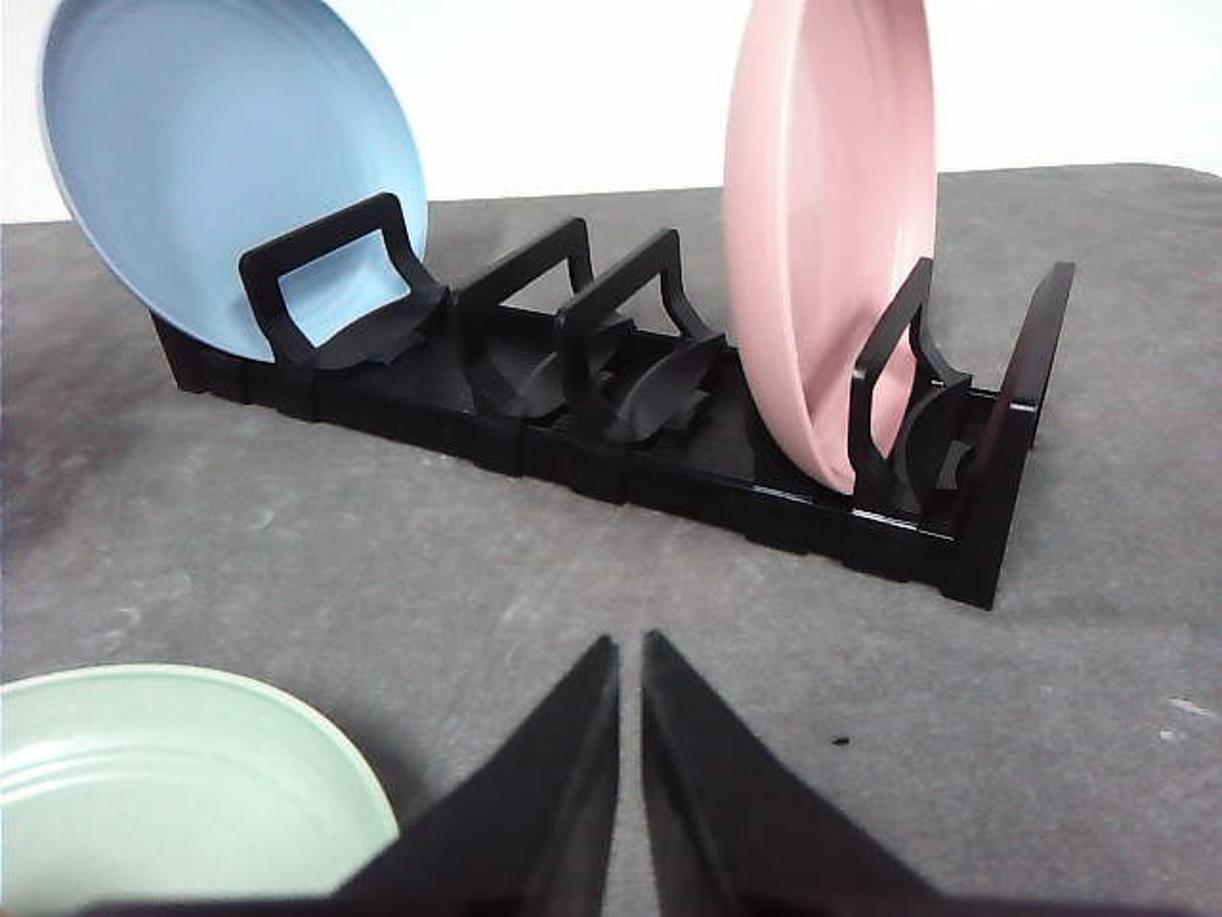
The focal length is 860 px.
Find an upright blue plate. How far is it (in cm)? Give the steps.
Position in the image: (230, 163)
Opposite edges: (56, 180), (422, 180)
Size in the image = 422 − 56 = 366 px
Real size ≈ 19.0 cm
Distance from the camera = focal length × real size ÷ size in the image = 860 × 19.0 ÷ 366 = 44.6 cm
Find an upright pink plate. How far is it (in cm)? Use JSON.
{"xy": [831, 222], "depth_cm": 34.3}
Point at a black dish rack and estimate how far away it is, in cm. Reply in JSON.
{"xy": [631, 411], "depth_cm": 35.7}
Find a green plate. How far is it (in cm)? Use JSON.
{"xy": [174, 784], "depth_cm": 23.6}
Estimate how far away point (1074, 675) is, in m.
0.265
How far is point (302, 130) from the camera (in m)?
0.461
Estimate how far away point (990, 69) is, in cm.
63.2
